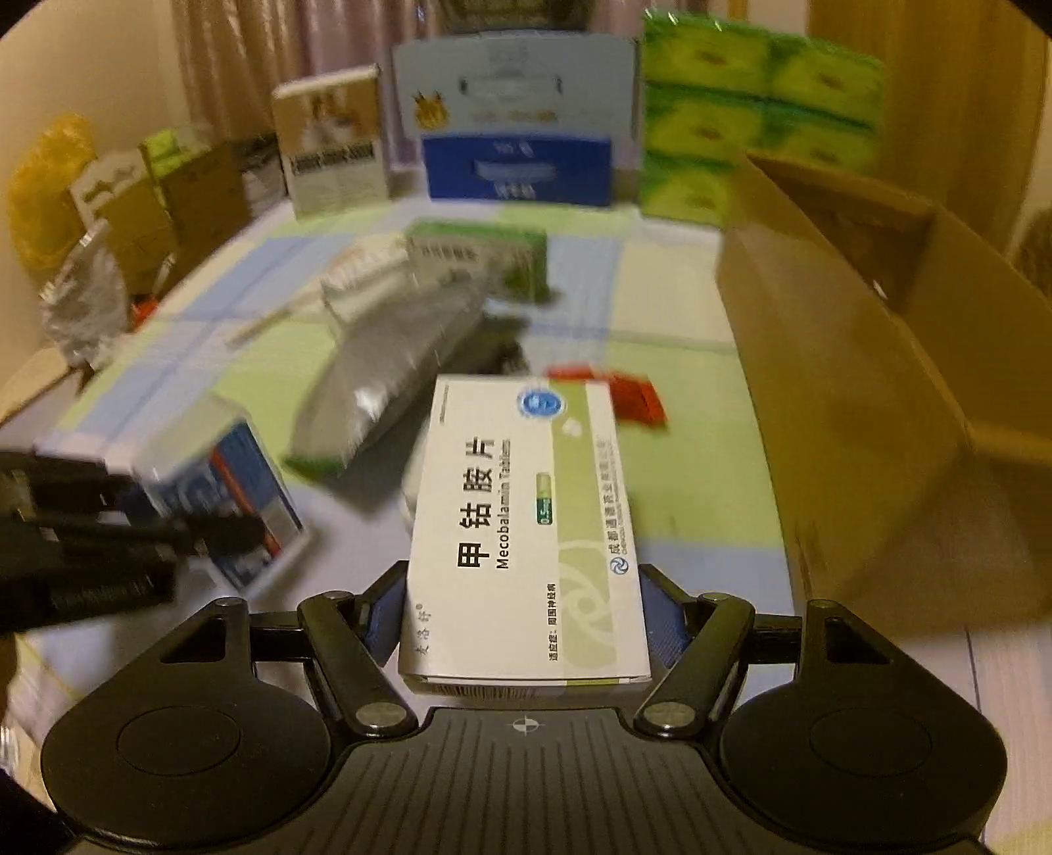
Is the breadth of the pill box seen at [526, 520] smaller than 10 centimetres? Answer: Yes.
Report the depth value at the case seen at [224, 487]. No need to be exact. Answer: 18 centimetres.
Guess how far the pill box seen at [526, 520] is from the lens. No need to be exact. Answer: 13 centimetres.
